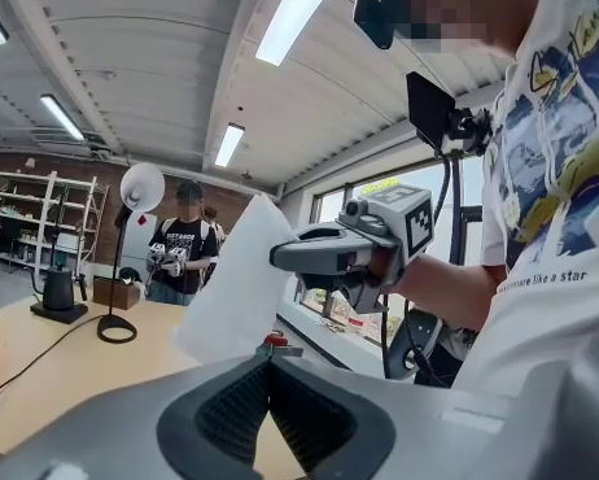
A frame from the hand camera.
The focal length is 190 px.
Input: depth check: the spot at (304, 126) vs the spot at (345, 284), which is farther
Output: The spot at (304, 126).
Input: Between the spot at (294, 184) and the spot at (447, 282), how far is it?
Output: ~13.2 feet
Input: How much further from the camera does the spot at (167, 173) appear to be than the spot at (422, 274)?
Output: Close to 10.4 feet.
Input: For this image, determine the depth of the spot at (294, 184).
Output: The depth is 13.4 feet.
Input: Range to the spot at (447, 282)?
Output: 0.8 feet, roughly.
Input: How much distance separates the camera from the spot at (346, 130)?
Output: Its depth is about 7.9 feet.
